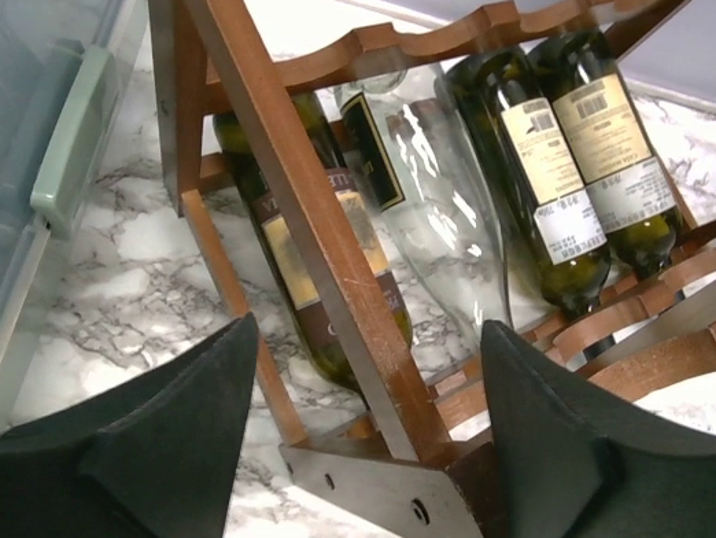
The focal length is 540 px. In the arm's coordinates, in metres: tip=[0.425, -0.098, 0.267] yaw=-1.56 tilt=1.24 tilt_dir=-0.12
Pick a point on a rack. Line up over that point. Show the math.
Rack: pixel (390, 465)
Spot straight below the gripper: (366, 332)
Offset right in the picture ~ 0.016 m
Offset up in the picture ~ -0.036 m
Picture right, in the arm's axes = (cos(yaw), sin(yaw)) = (cos(-1.56), sin(-1.56)) = (0.011, -1.000)
Picture up, in the arm's axes = (-sin(yaw), cos(yaw)) = (1.000, 0.011)
Move = offset right * picture right + offset up * picture up = 0.016 * (0.011, -1.000) + (-0.036) * (1.000, 0.011) = (-0.036, -0.016) m
Target = tip + move = (0.425, -0.098) + (-0.036, -0.016) = (0.389, -0.114) m
Distance to move = sqrt((-0.036)**2 + (-0.016)**2) = 0.039 m
Already lined up (within 0.02 m)? 0.039 >= 0.02, so no
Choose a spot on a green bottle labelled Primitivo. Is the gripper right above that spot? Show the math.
Green bottle labelled Primitivo: pixel (530, 166)
Spot straight below the gripper: (366, 332)
Offset right in the picture ~ 0.182 m
Offset up in the picture ~ 0.177 m
Picture right, in the arm's axes = (cos(yaw), sin(yaw)) = (cos(-1.56), sin(-1.56)) = (0.011, -1.000)
Picture up, in the arm's axes = (-sin(yaw), cos(yaw)) = (1.000, 0.011)
Move = offset right * picture right + offset up * picture up = 0.182 * (0.011, -1.000) + 0.177 * (1.000, 0.011) = (0.179, -0.180) m
Target = tip + move = (0.425, -0.098) + (0.179, -0.180) = (0.604, -0.278) m
Distance to move = sqrt(0.179**2 + (-0.180)**2) = 0.254 m
Lined up (within 0.02 m)? 0.254 >= 0.02, so no
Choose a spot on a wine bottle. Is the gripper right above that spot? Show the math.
Wine bottle: pixel (423, 173)
Spot straight below the gripper: (366, 332)
Offset right in the picture ~ 0.093 m
Offset up in the picture ~ 0.154 m
Picture right, in the arm's axes = (cos(yaw), sin(yaw)) = (cos(-1.56), sin(-1.56)) = (0.011, -1.000)
Picture up, in the arm's axes = (-sin(yaw), cos(yaw)) = (1.000, 0.011)
Move = offset right * picture right + offset up * picture up = 0.093 * (0.011, -1.000) + 0.154 * (1.000, 0.011) = (0.155, -0.091) m
Target = tip + move = (0.425, -0.098) + (0.155, -0.091) = (0.580, -0.189) m
Distance to move = sqrt(0.155**2 + (-0.091)**2) = 0.180 m
Lined up (within 0.02 m)? 0.180 >= 0.02, so no
